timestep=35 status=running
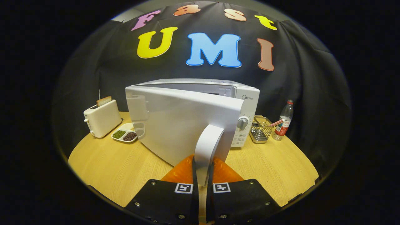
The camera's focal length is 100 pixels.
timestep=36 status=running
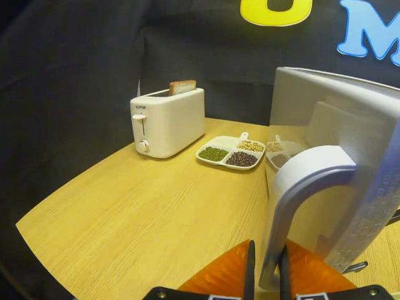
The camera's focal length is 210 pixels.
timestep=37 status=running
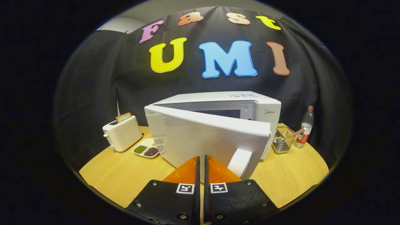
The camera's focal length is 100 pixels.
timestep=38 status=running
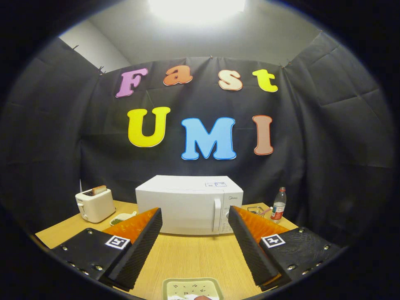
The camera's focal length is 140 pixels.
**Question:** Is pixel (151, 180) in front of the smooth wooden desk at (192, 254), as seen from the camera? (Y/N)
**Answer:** N

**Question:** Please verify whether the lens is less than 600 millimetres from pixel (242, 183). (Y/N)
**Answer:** N

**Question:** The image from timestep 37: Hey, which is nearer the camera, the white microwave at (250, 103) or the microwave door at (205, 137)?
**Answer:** the microwave door

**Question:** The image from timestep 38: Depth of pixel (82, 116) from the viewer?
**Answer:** 757 millimetres

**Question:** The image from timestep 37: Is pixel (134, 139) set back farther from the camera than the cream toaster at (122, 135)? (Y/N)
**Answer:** Y

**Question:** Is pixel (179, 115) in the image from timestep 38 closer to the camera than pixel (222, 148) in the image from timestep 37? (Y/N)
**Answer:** N

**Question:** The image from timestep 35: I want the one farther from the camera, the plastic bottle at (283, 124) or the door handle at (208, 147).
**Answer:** the plastic bottle

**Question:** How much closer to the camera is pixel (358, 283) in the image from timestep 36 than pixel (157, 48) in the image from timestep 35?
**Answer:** 343 millimetres

